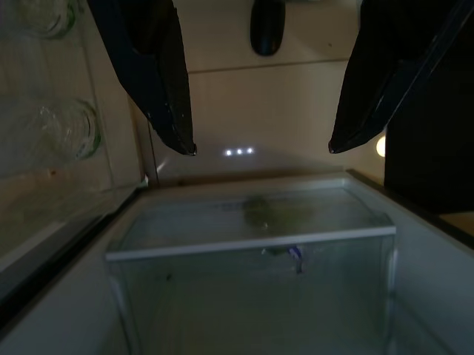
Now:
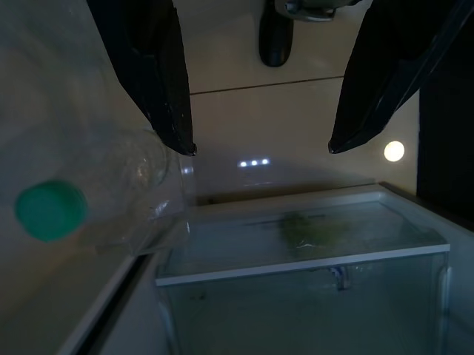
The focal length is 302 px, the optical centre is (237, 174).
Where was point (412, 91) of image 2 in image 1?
on the gripper
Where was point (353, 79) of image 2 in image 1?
on the gripper
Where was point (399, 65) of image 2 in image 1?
on the gripper
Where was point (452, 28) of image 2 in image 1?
on the gripper
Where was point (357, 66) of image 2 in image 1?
on the gripper
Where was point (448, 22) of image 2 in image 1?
on the gripper
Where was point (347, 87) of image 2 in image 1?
on the gripper
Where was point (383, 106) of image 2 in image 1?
on the gripper
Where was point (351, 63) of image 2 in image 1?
on the gripper
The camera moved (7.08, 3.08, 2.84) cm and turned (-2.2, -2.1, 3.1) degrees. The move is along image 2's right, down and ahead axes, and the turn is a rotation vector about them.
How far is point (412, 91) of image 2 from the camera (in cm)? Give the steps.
In image 1: it moves with the camera, so can't triangulate
Depth ≈ 7.3 cm
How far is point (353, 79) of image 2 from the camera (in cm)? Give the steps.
In image 1: it moves with the camera, so can't triangulate
Depth ≈ 8.9 cm
